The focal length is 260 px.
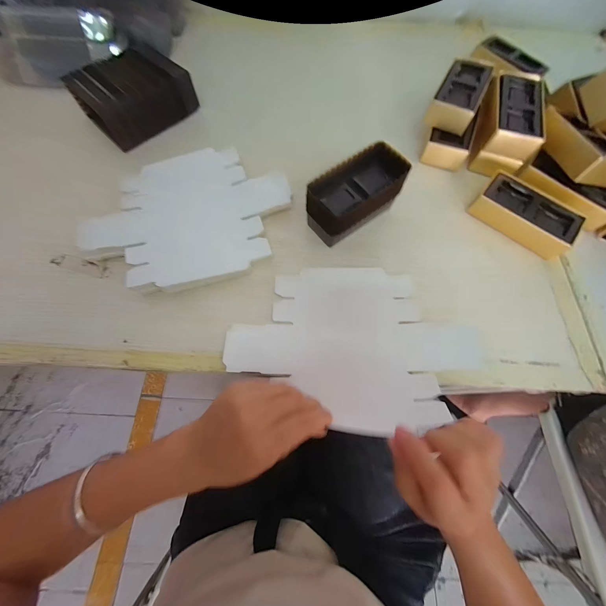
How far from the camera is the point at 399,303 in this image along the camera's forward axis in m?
0.30

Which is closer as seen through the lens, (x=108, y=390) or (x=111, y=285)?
(x=111, y=285)

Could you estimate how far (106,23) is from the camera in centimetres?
40.2

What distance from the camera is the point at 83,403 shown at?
96.6 centimetres

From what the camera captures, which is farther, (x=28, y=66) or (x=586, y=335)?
(x=28, y=66)

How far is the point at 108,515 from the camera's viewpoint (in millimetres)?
206

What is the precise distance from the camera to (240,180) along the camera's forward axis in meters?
0.35

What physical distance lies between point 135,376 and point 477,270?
48.98 inches

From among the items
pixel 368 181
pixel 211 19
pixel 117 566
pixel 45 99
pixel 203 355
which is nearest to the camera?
pixel 203 355

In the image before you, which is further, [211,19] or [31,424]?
[31,424]

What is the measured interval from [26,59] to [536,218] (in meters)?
0.80

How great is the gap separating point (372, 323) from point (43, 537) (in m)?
0.35

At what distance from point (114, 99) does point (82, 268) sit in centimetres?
22.0

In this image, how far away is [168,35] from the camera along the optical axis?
1.496 ft

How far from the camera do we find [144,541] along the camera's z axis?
0.79m

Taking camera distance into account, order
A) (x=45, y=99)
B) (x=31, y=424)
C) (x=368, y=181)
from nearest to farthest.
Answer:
(x=368, y=181) < (x=45, y=99) < (x=31, y=424)

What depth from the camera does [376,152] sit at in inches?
11.99

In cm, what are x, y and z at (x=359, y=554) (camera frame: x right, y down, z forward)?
(6.7, 29.8, 31.1)

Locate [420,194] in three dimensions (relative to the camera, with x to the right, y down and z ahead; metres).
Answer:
(0.164, -0.151, 0.365)

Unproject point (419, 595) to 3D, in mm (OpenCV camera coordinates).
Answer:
(148, 371, 332)

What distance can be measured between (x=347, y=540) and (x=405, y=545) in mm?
89

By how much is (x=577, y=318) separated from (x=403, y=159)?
26.8 centimetres

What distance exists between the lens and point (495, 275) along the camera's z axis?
0.32 m
